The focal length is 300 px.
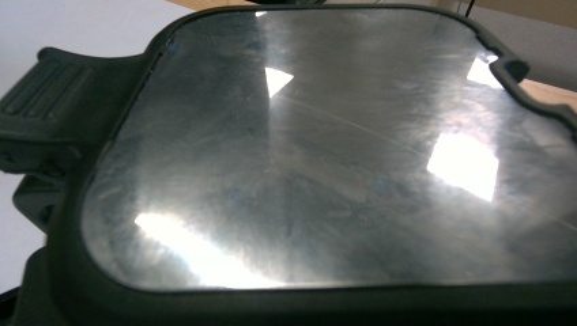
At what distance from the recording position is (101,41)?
0.786ft

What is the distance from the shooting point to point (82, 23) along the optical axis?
260 millimetres

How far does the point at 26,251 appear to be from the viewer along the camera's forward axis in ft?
0.408

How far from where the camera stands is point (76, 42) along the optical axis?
0.239m

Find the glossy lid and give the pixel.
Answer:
[327, 150]

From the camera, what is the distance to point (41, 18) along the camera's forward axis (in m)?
0.268

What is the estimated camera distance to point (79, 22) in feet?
0.859

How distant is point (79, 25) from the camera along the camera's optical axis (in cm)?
25.9

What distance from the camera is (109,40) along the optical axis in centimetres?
24.1

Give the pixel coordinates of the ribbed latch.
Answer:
(40, 91)

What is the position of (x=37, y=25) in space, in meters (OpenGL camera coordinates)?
(-0.220, 0.121, -0.258)
